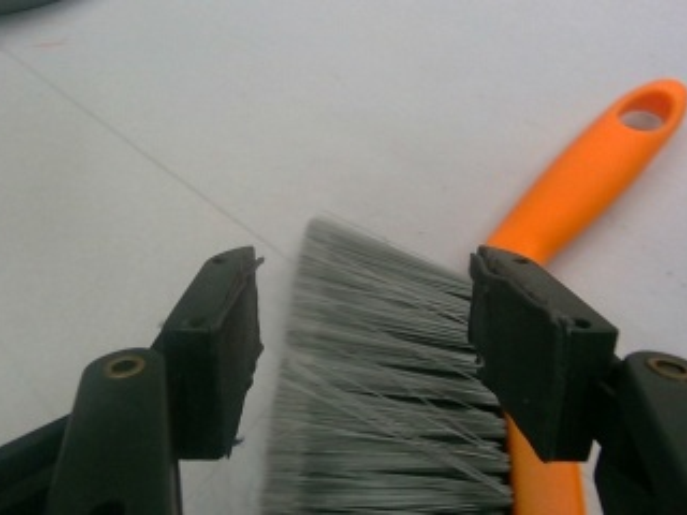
In this picture, how far from the camera is point (54, 333), in cm? Format: JSON
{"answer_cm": 16.5}
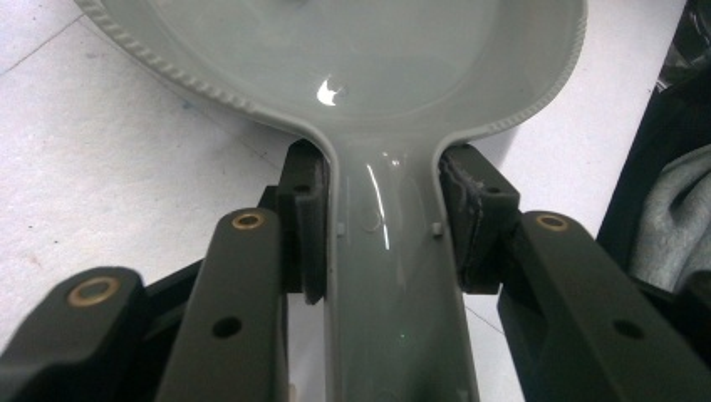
In this picture, how far from the camera is the dustpan handle at pixel (394, 277), in cm? Format: JSON
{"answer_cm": 8.6}
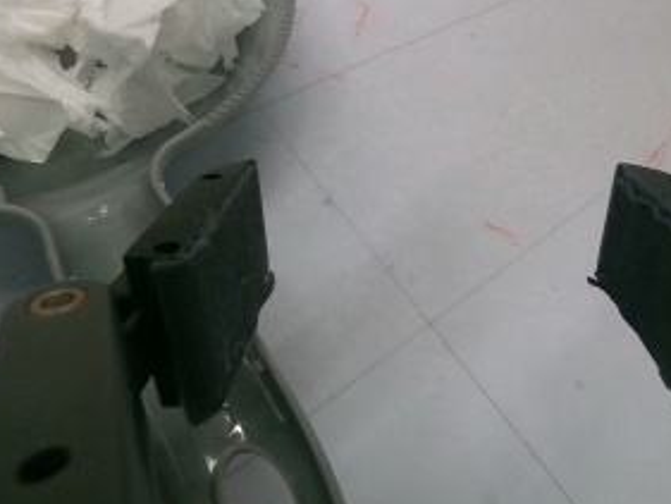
In this picture, how far from the camera is the dustpan at pixel (122, 204), in cm? Format: JSON
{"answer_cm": 15.7}
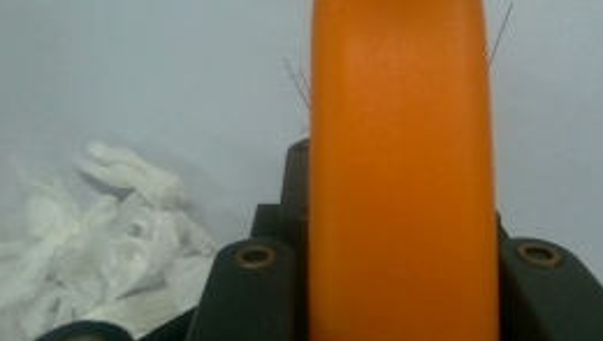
In this picture, how far from the camera is the orange brush handle at pixel (400, 193), in cm? Format: JSON
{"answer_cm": 6.7}
